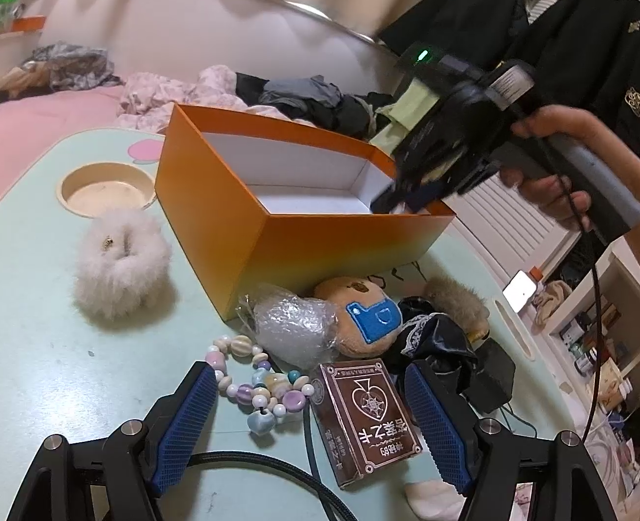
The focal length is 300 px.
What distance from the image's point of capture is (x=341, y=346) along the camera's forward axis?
5.63 inches

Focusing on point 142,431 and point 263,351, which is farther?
point 263,351

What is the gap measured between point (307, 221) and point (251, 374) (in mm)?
74

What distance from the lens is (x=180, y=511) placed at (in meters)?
0.07

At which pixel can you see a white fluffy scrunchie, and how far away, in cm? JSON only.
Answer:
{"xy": [121, 270], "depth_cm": 10.4}

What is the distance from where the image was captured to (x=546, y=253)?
2.308 ft

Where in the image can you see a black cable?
(262, 461)

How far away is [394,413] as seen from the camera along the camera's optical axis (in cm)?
11.8

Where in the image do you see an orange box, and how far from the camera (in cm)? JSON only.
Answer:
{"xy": [311, 240], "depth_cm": 14.2}

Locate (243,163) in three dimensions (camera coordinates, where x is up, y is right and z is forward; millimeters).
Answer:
(84, -65, 246)

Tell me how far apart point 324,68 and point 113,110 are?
37.32 inches

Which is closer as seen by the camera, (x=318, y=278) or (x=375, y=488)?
(x=375, y=488)

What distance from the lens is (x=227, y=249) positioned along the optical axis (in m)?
0.13

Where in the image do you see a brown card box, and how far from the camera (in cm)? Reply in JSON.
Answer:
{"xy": [367, 421], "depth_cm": 11.1}

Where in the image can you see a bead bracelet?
(255,383)

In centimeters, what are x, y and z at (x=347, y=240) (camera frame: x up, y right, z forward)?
(1.1, 1.4, 16.2)

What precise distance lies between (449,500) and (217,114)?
284 mm

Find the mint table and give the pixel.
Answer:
[15,367]

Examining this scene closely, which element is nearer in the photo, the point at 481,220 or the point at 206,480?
the point at 206,480

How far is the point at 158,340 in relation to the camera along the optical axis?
11.9cm

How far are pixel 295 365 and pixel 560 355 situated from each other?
853 mm

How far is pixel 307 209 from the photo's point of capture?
0.903ft

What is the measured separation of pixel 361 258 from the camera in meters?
0.20
